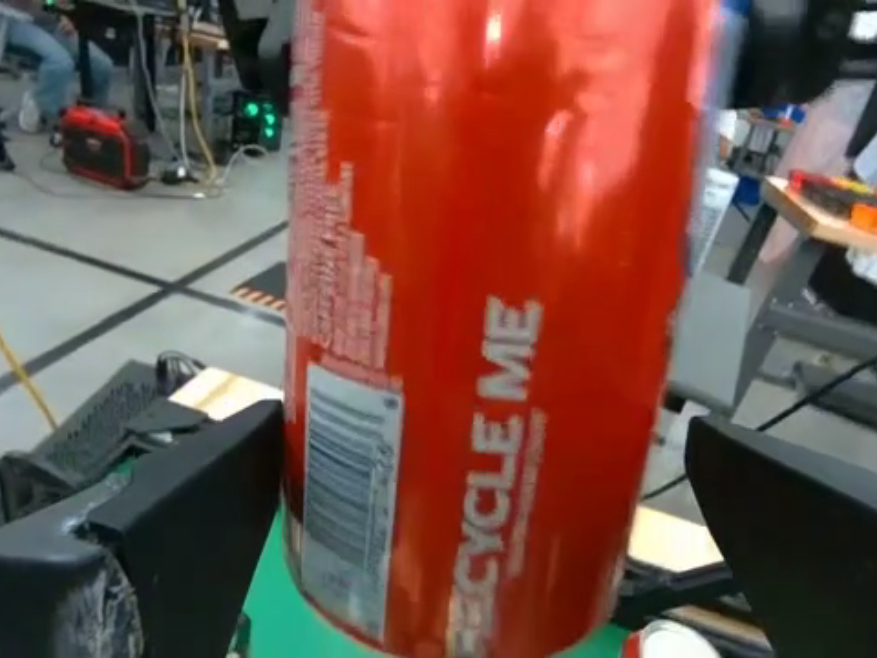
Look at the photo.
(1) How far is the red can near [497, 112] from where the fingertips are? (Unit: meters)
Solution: Around 0.063 meters
